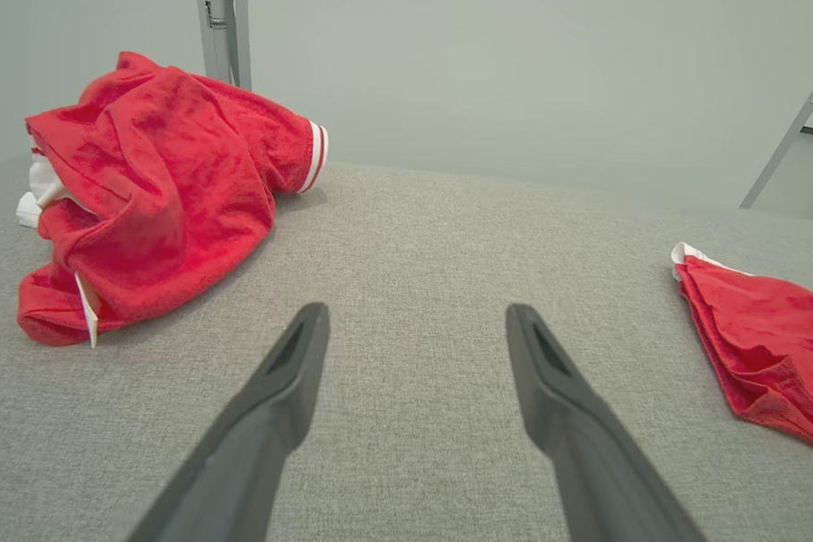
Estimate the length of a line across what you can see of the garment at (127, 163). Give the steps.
Actual size ≈ 13.9 cm
Edges: (81, 96), (211, 284)
Size in the image = √((211 - 81)² + (284 - 96)²) = 229 px
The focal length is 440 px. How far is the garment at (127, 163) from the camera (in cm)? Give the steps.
Distance from the camera = focal length × actual size / size in the image = 440 × 13.9 / 229 = 26.7 cm
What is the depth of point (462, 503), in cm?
19.8
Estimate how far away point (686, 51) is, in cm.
65.4
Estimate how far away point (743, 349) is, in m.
0.26
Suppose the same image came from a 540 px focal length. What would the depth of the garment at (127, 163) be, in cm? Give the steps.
Distance from the camera = focal length × actual size / size in the image = 540 × 13.9 / 229 = 32.8 cm
